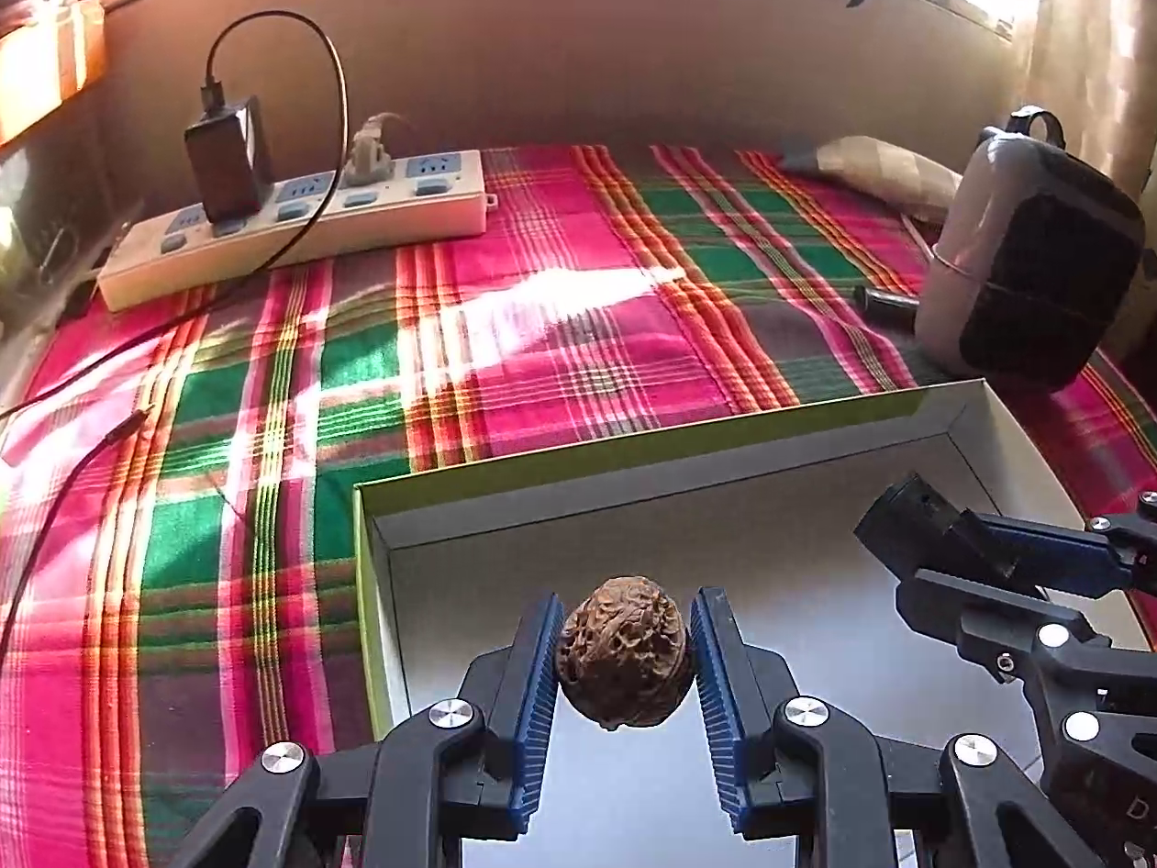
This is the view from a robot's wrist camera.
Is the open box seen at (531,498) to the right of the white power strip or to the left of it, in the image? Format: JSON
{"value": "right"}
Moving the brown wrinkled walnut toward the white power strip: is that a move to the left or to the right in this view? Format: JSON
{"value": "left"}
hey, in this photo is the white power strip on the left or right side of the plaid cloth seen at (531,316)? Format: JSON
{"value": "left"}
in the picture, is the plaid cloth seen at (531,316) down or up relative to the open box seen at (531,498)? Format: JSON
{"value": "up"}
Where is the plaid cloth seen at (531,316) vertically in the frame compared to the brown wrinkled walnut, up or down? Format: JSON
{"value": "up"}
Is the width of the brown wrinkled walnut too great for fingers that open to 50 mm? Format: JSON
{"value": false}
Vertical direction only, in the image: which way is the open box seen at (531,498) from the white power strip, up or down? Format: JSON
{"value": "down"}
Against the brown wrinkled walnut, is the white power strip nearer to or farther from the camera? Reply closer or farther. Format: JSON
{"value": "farther"}
